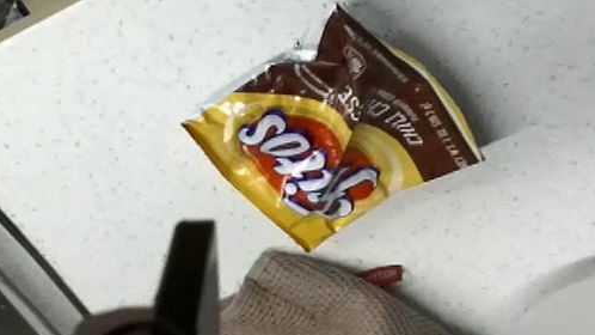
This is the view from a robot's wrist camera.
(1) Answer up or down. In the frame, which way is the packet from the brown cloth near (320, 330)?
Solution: up
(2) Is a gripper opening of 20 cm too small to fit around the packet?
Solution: Nope
